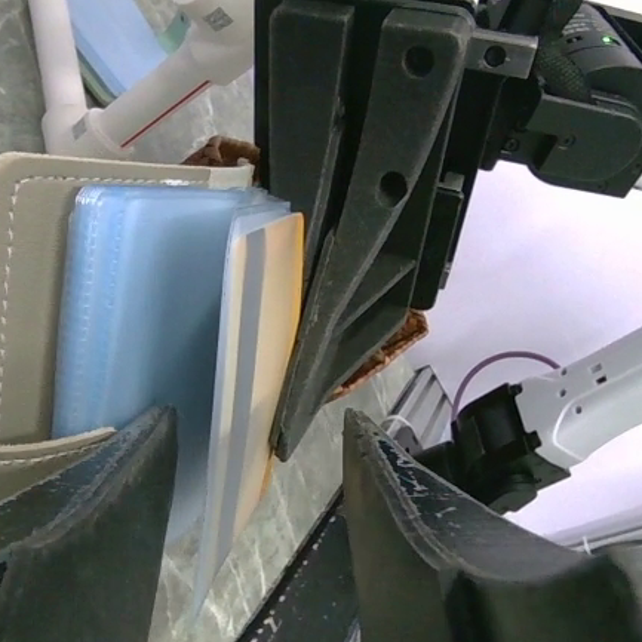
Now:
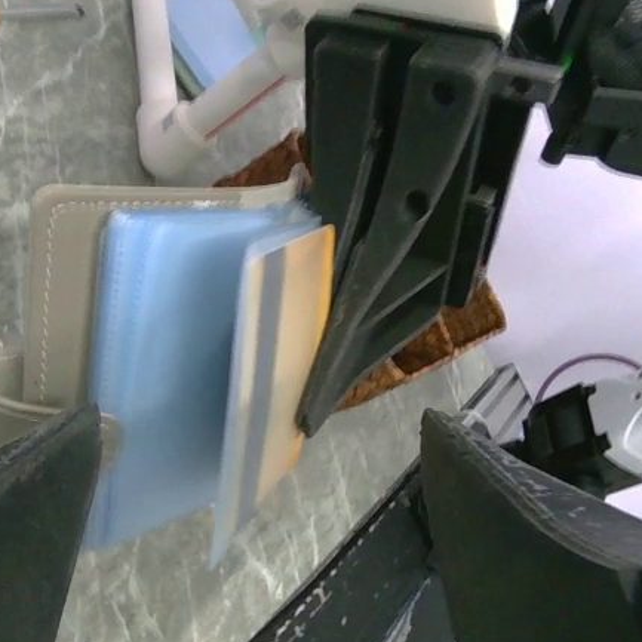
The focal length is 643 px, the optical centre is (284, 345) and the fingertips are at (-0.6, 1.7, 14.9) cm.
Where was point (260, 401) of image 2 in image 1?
[240, 418]
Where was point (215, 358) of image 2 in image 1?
[181, 373]
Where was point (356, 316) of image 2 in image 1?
[332, 317]
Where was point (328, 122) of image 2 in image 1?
[287, 100]
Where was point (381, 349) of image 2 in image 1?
[352, 355]
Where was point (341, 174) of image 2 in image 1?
[305, 157]
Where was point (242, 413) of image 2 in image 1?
[224, 432]
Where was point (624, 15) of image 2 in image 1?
[565, 25]
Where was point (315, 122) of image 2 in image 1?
[271, 101]
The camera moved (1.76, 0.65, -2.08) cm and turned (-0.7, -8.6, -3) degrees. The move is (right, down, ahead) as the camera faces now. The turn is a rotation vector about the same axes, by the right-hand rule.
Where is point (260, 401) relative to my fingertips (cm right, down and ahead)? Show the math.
Same point in image 1: (240, 418)
Lens distortion: small
Corrected for the turn = (240, 418) rotated by (0.7, 8.6, 3) degrees = (333, 410)
Disparity in x = 333 - 260 = 73 px
Pixels from centre = 333 - 284 = 49 px
Depth = (focal length * move right - pixels from centre * move ahead) / disparity = (643 * 1.76 - 49 * (-2.08)) / 73 = (1131.68 - (-101.92)) / 73 = 1233.6 / 73 = 16.9 cm
Right of the camera = (x - centre x) * depth / focal length = (260 - 284) * 16.9 / 643 = -0.6 cm
Down from the camera = (y - centre y) * depth / focal length = (401 - 345) * 16.9 / 643 = 1.5 cm
Offset = (right, down, depth) - fingertips = (-0.6, 1.5, 16.9) - (-0.6, 1.7, 14.9) = (0.0, -0.2, 2.0) cm
Between the fingers? maybe
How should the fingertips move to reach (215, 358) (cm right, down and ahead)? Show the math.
Same point in image 1: (181, 373)
Lens distortion: small
Corrected for the turn = (181, 373) rotated by (0.7, 8.6, 3) degrees = (277, 362)
Disparity in x = 277 - 215 = 62 px
Pixels from centre = 277 - 284 = -7 px
Depth = (focal length * move right - pixels from centre * move ahead) / disparity = (643 * 1.76 - (-7) * (-2.08)) / 62 = (1131.68 - 14.56) / 62 = 1117.12 / 62 = 18.0 cm
Right of the camera = (x - centre x) * depth / focal length = (215 - 284) * 18.0 / 643 = -1.9 cm
Down from the camera = (y - centre y) * depth / focal length = (358 - 345) * 18.0 / 643 = 0.4 cm
Offset = (right, down, depth) - fingertips = (-1.9, 0.4, 18.0) - (-0.6, 1.7, 14.9) = (-1.3, -1.3, 3.1) cm
Between the fingers? no
